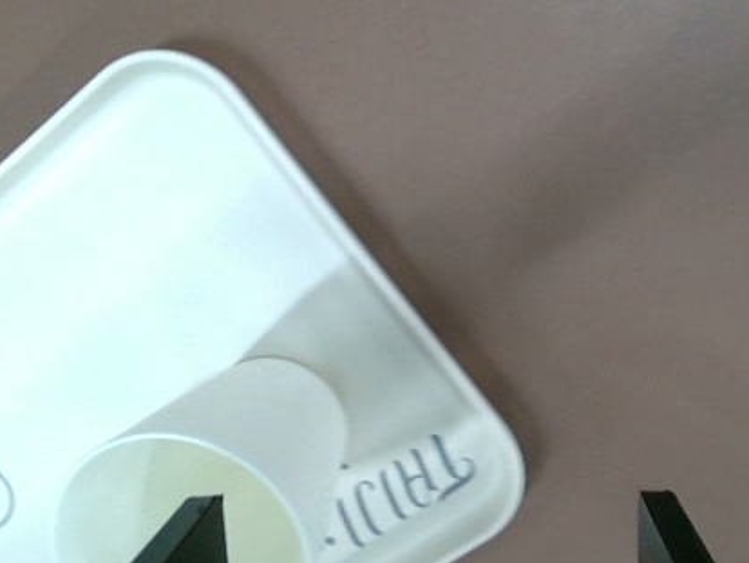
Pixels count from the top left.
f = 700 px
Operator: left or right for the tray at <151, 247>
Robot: Left
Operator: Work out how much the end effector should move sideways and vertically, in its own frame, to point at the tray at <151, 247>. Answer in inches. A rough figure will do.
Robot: Left by 4 in / up by 2 in
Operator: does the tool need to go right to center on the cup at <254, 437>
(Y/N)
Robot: N
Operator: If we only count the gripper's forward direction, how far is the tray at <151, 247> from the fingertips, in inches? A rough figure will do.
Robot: 4 in
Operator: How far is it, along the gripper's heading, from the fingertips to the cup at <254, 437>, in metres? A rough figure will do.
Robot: 0.04 m
